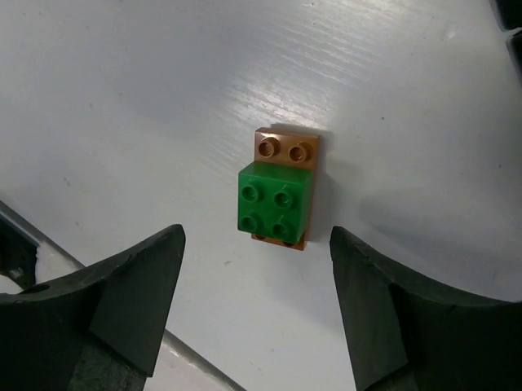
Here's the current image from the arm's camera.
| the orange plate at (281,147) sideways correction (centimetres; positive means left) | -1.2 |
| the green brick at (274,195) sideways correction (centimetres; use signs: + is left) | -0.8 |
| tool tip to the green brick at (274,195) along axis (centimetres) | 1.6 |
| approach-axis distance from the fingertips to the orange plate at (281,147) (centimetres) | 4.1 |
